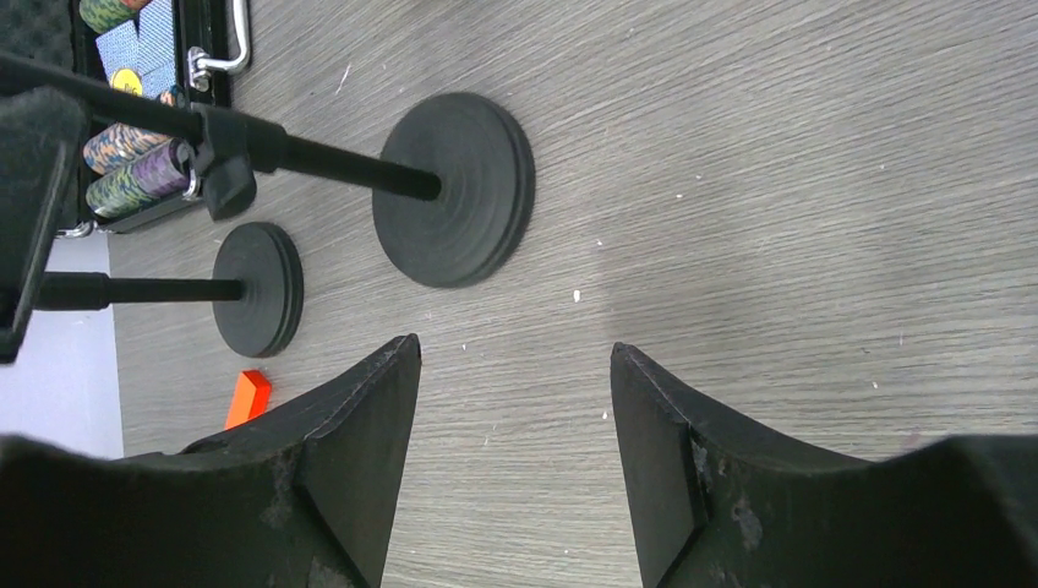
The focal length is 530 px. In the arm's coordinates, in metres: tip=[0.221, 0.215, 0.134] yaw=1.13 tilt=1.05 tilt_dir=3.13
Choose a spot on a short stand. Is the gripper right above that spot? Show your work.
Short stand: pixel (253, 288)
Spot straight below the gripper: (664, 338)
Error right in the image ≈ -0.313 m
Error up in the image ≈ 0.028 m
Image right, in the arm's axes = (cos(yaw), sin(yaw)) = (cos(1.13), sin(1.13)) = (0.427, 0.904)
Image up, in the arm's axes = (-sin(yaw), cos(yaw)) = (-0.904, 0.427)
Move = error right * image right + error up * image up = -0.313 * (0.427, 0.904) + 0.028 * (-0.904, 0.427) = (-0.159, -0.271) m
New position = tip + move = (0.221, 0.215) + (-0.159, -0.271) = (0.062, -0.056) m
Distance to move = sqrt((-0.159)^2 + (-0.271)^2) = 0.314 m
Lined up (within 0.02 m)? 0.314 >= 0.02, so no
